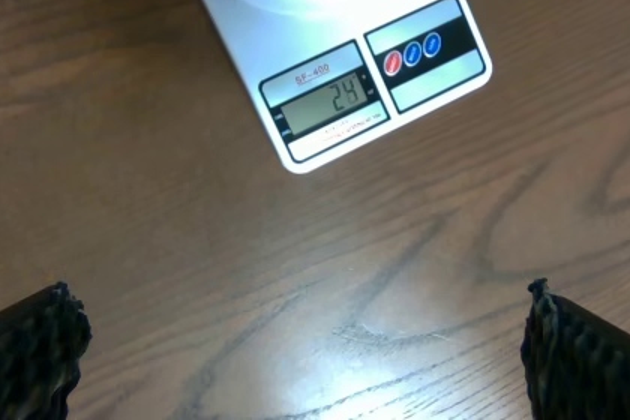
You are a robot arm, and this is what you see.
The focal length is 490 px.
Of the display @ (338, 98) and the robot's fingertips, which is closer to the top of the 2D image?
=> the display @ (338, 98)
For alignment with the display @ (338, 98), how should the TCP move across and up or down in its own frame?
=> 0.017 m right, 0.033 m down
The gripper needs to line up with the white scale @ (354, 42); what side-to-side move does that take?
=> 0.027 m right
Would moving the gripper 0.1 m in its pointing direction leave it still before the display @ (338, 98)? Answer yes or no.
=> yes
